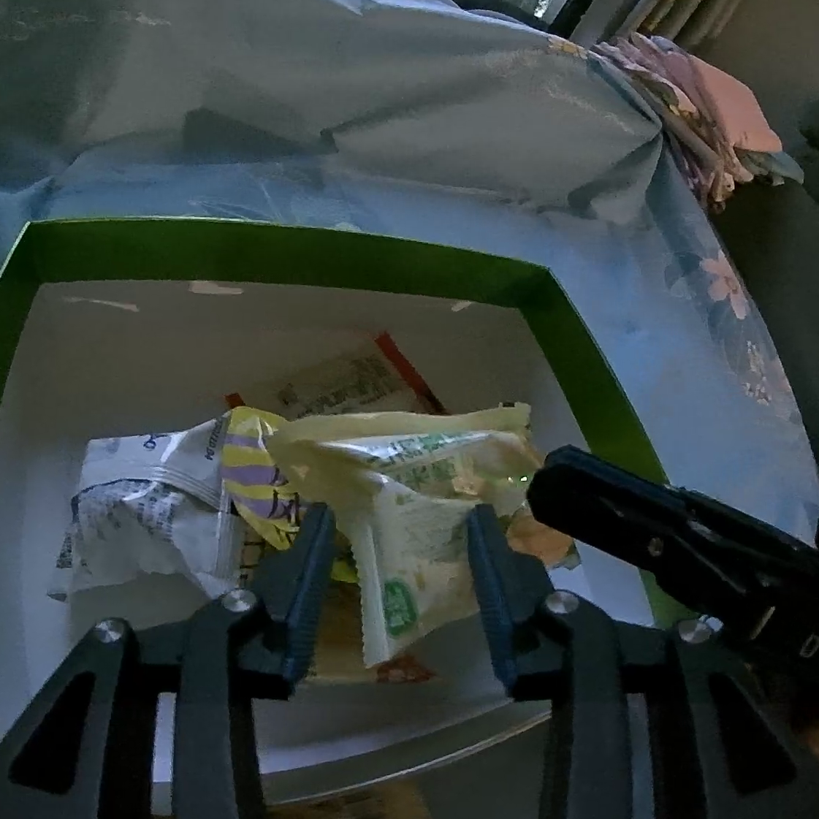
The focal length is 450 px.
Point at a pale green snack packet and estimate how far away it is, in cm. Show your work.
Pixel: (402, 478)
Opposite edges: (347, 537), (536, 451)
Span in the image = √((536 − 347)² + (537 − 451)²) = 208 px
Physical span ≈ 6.1 cm
Distance from the camera = focal length × physical span ÷ span in the image = 450 × 6.1 ÷ 208 = 13.2 cm
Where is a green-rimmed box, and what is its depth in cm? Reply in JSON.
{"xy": [142, 254], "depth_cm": 15.9}
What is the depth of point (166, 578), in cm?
13.9
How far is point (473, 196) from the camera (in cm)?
40.4
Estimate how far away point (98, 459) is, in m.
0.123
